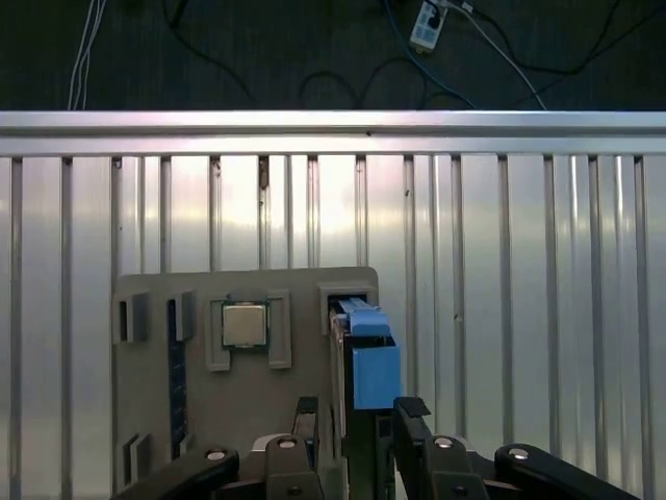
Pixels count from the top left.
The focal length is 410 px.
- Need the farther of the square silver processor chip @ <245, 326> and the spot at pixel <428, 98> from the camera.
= spot at pixel <428, 98>
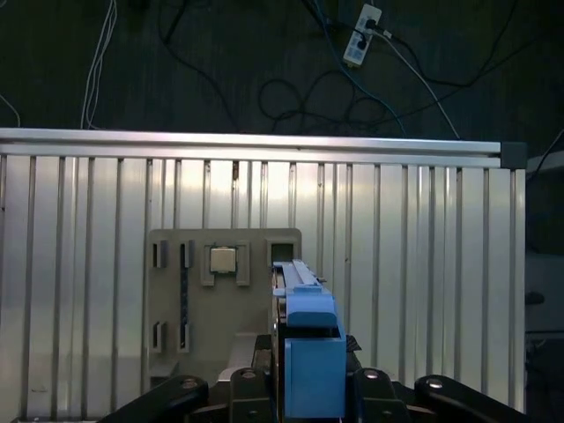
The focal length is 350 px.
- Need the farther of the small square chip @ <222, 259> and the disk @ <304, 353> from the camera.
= small square chip
